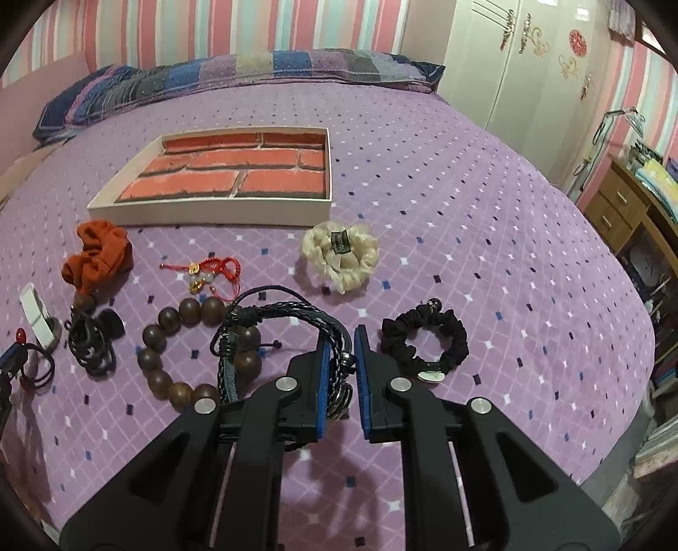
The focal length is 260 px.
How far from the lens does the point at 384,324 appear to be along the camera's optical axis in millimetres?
185

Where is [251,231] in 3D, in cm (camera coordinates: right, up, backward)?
(-9.2, 4.1, -26.3)

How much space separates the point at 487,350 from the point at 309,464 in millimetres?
164

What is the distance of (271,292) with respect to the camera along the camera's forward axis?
0.694ft

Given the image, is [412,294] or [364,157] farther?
[364,157]

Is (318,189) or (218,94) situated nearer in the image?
(318,189)

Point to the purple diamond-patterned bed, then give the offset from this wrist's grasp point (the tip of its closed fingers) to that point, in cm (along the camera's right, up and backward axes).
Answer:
(445,178), offset (17.8, 19.0, -26.6)

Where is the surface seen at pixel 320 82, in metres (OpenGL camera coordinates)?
(-0.078, 0.788, -0.898)

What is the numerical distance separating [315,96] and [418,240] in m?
0.734

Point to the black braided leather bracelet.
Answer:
[288,320]

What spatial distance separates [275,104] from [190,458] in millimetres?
752

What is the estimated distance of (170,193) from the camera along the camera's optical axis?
0.973 ft

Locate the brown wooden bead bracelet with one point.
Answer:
(178, 360)

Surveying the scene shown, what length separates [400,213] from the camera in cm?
30.2

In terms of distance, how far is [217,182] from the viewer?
320 millimetres

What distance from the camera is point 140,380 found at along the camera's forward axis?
0.142 meters

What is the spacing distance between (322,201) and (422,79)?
1.210 m

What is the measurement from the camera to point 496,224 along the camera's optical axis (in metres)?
0.320

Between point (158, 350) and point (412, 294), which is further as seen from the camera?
point (412, 294)

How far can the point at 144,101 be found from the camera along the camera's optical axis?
72.0cm
